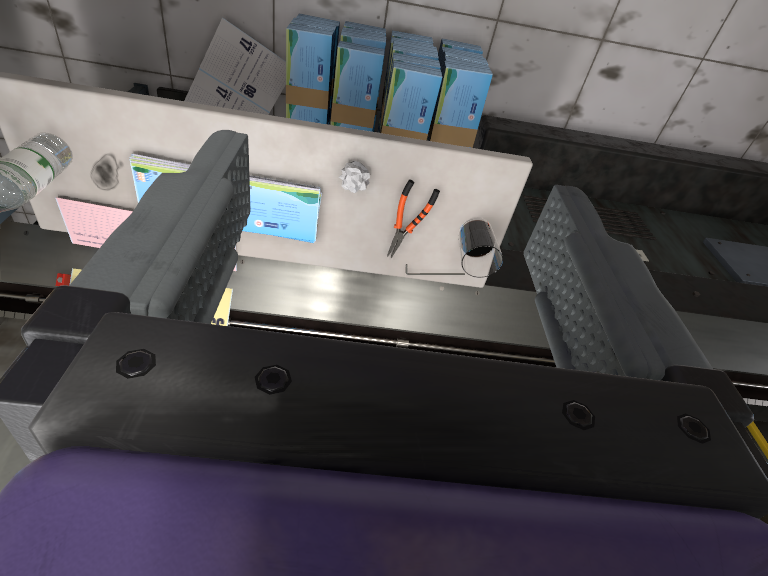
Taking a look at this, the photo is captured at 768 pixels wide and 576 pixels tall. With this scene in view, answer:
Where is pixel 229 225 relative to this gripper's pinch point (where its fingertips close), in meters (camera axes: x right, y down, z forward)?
(-0.048, 0.012, -0.022)

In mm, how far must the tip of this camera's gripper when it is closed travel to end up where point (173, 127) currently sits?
735

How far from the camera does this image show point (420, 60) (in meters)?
1.099

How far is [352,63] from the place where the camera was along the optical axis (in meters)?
1.133

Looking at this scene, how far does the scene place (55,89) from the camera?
71.8 centimetres

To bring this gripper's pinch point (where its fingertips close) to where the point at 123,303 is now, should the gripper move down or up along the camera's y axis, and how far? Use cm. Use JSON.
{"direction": "down", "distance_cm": 3.2}

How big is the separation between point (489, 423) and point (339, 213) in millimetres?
816

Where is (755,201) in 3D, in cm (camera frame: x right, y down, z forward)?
(119.0, -27.7, 147.8)

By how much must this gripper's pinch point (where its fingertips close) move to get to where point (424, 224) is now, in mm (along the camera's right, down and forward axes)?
(72, -90, 719)

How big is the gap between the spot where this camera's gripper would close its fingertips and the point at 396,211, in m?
0.711

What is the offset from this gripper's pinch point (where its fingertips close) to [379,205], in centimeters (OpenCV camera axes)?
(-1.3, -12.2, 69.4)

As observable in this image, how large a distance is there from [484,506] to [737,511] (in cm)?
3.7

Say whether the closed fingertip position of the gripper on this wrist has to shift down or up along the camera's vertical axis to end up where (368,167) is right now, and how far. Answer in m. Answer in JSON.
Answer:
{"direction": "up", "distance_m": 0.178}

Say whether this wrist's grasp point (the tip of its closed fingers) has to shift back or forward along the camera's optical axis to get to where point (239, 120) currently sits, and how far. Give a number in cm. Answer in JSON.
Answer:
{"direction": "forward", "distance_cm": 59.4}

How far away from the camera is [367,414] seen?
0.060 meters

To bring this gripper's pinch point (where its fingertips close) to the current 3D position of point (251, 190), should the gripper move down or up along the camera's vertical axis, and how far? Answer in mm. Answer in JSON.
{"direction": "up", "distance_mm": 142}

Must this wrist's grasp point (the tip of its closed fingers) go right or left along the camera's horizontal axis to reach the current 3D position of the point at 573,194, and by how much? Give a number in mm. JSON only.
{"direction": "right", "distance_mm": 53}

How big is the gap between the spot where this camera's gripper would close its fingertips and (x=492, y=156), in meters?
0.683

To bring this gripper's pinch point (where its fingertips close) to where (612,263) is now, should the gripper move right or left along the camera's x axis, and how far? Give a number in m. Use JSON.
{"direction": "right", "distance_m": 0.052}

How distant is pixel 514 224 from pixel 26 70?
1499 millimetres
